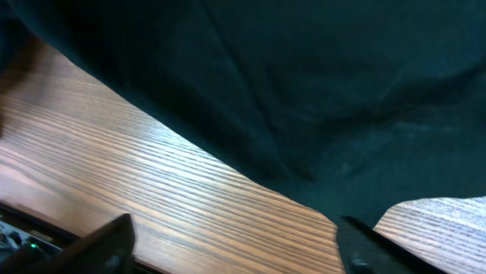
Prompt: gripper cam: up or down to line up with the black garment seen at (324, 90)? Use a full sentence.
Response: In the camera picture, the vertical way to aim at the black garment seen at (324, 90) is up.

Prompt: How far must you still advance to be level with the black garment seen at (324, 90)? Use a full sentence.
Response: The forward distance from the fingertips along the approach axis to the black garment seen at (324, 90) is 6.9 cm.

Prompt: Tell me whether the black garment seen at (324, 90) is left or right of the end effector. Use a full sentence.
Response: Relative to my fingers, the black garment seen at (324, 90) is on my right.

